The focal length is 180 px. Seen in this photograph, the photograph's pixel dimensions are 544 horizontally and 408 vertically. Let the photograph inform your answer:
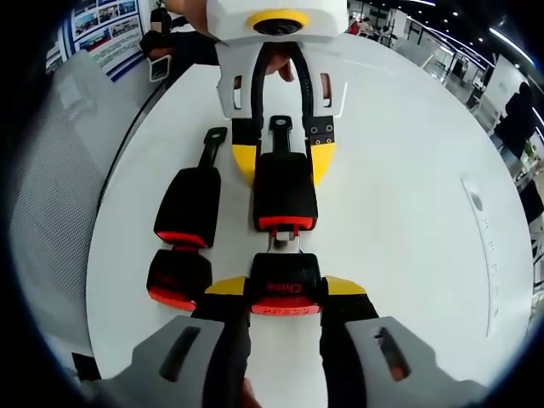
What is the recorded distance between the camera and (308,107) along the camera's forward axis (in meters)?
0.122

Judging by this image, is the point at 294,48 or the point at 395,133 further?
the point at 395,133

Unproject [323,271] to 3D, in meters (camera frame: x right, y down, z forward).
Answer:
(0.039, 0.058, 0.142)

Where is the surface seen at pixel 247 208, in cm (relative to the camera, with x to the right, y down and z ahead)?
(-2.8, 0.5, 17.0)

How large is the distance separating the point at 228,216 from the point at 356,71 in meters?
0.508

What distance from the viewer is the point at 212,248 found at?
15.0 centimetres

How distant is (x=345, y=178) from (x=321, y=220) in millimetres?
59

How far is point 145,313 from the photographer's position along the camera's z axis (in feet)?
0.375

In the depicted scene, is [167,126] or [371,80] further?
[371,80]

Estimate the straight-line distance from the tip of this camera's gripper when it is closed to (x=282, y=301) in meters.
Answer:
0.018

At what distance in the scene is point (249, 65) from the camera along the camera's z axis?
99 millimetres

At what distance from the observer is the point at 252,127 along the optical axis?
5.07 inches

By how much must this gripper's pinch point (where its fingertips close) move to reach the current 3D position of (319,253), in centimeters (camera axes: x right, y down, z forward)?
(3.2, -1.8, 2.4)

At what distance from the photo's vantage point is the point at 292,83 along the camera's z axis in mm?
297

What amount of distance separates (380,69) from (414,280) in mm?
658

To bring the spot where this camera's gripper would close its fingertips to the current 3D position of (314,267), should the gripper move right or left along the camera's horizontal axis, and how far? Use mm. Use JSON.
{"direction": "right", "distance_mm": 23}

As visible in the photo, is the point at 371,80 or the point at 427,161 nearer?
the point at 427,161

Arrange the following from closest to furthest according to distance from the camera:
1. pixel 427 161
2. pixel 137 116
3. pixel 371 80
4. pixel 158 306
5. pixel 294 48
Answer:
pixel 294 48, pixel 158 306, pixel 427 161, pixel 137 116, pixel 371 80

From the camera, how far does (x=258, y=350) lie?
0.109 metres

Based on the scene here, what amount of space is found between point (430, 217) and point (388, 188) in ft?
0.241

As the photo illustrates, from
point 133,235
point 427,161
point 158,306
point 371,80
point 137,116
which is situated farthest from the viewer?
point 371,80

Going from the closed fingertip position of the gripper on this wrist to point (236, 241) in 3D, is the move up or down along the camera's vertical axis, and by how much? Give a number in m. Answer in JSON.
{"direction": "up", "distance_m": 0.028}

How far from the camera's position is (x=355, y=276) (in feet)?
0.456

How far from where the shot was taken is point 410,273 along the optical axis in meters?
0.136

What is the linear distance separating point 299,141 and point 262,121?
0.090 meters

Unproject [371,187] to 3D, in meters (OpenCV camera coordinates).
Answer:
(0.106, -0.018, 0.184)

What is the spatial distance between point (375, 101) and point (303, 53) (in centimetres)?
28.2
